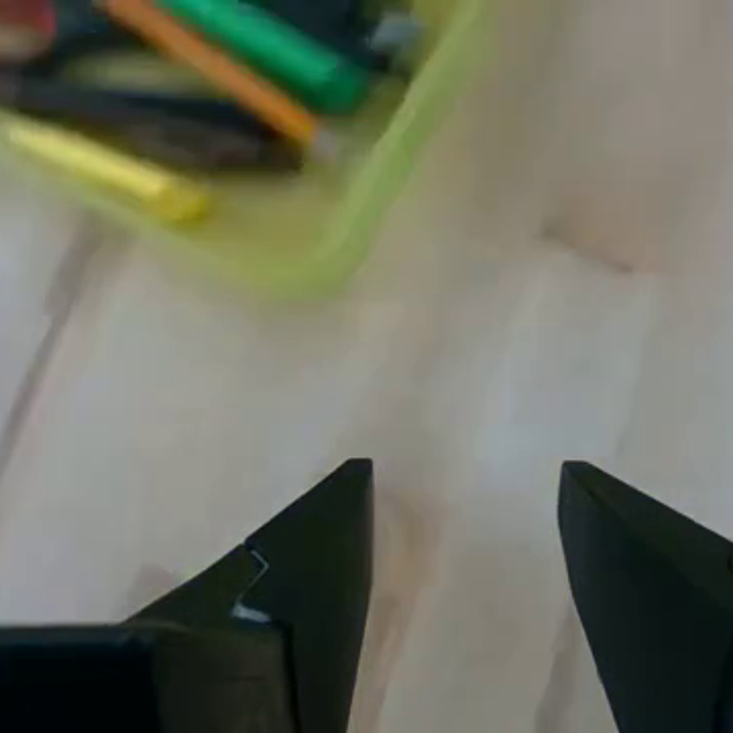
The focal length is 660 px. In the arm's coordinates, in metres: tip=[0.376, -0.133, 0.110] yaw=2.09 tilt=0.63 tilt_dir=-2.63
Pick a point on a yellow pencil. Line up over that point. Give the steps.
Yellow pencil: pixel (106, 167)
Going straight down, the gripper lands at: (438, 525)
Error right in the image ≈ -0.113 m
Error up in the image ≈ 0.119 m
Image right, in the arm's axes = (cos(yaw), sin(yaw)) = (cos(2.09), sin(2.09)) = (-0.496, 0.868)
Image up, in the arm's axes = (-sin(yaw), cos(yaw)) = (-0.868, -0.496)
Move = error right × image right + error up × image up = -0.113 × (-0.496, 0.868) + 0.119 × (-0.868, -0.496) = (-0.047, -0.157) m
New position = tip + move = (0.376, -0.133) + (-0.047, -0.157) = (0.329, -0.290) m
Length of the move = √((-0.047)² + (-0.157)²) = 0.164 m
Lined up to begin with (within 0.02 m)? 0.164 ≥ 0.02, so no
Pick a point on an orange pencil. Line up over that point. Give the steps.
Orange pencil: pixel (235, 80)
Going straight down, the gripper lands at: (438, 525)
Error right in the image ≈ -0.068 m
Error up in the image ≈ 0.145 m
Image right, in the arm's axes = (cos(yaw), sin(yaw)) = (cos(2.09), sin(2.09)) = (-0.496, 0.868)
Image up, in the arm's axes = (-sin(yaw), cos(yaw)) = (-0.868, -0.496)
Move = error right × image right + error up × image up = -0.068 × (-0.496, 0.868) + 0.145 × (-0.868, -0.496) = (-0.092, -0.131) m
New position = tip + move = (0.376, -0.133) + (-0.092, -0.131) = (0.284, -0.264) m
Length of the move = √((-0.092)² + (-0.131)²) = 0.160 m
Lined up to begin with (within 0.02 m)? 0.160 ≥ 0.02, so no
